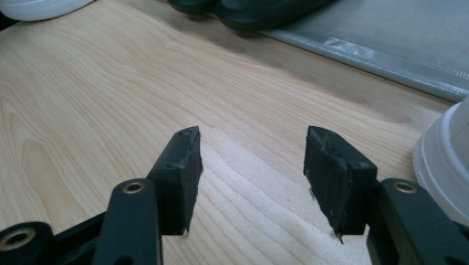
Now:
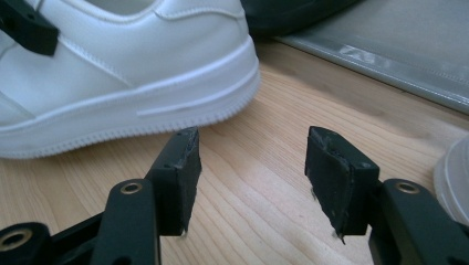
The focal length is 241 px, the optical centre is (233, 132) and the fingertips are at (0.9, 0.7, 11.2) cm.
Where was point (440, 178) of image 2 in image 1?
[418, 156]
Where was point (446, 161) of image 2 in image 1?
[422, 141]
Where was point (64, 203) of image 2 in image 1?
[56, 197]
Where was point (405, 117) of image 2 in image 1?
[387, 103]
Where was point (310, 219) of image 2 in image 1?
[297, 202]
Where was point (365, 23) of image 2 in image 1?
[349, 16]
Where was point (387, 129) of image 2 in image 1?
[370, 115]
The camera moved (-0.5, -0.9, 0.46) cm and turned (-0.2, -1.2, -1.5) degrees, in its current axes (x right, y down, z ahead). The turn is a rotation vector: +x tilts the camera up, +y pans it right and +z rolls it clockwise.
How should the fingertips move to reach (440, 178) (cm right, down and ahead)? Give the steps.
Match in image 1: (418, 156)
Lens distortion: small
Without the rotation = (418, 156) rotated by (0.2, 1.2, 1.5) degrees = (425, 161)
Parallax in y = 161 − 178 = -17 px
Pixels from centre = 161 − 132 = 29 px
Depth = (focal length × move down − pixels from centre × move ahead) / parallax = (241 × (-0.9) − 29 × 0.46) / (-17) = (-216.9 − 13.34) / (-17) = -230.24 / (-17) = 13.5 cm
Right of the camera = (x − centre x) × depth / focal length = (440 − 233) × 13.5 / 241 = 11.6 cm
Down from the camera = (y − centre y) × depth / focal length = (178 − 132) × 13.5 / 241 = 2.6 cm
From the fingertips = (right, down, depth) − fingertips = (11.6, 2.6, 13.5) − (0.9, 0.7, 11.2) = (10.7, 1.9, 2.3) cm
Between the fingers? no
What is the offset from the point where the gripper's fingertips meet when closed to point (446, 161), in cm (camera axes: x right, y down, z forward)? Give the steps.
Match in image 1: (422, 141)
Lens distortion: small
Without the rotation = (422, 141) rotated by (0.2, 1.2, 1.5) degrees = (430, 145)
Parallax in x = 430 − 446 = -16 px
Pixels from centre = 430 − 233 = 197 px
Depth = (focal length × move right − pixels from centre × move ahead) / parallax = (241 × (-0.5) − 197 × 0.46) / (-16) = (-120.5 − 90.62) / (-16) = -211.12 / (-16) = 13.2 cm
Right of the camera = (x − centre x) × depth / focal length = (446 − 233) × 13.2 / 241 = 11.7 cm
Down from the camera = (y − centre y) × depth / focal length = (161 − 132) × 13.2 / 241 = 1.6 cm
From the fingertips = (right, down, depth) − fingertips = (11.7, 1.6, 13.2) − (0.9, 0.7, 11.2) = (10.8, 0.9, 2.0) cm
Between the fingers? no
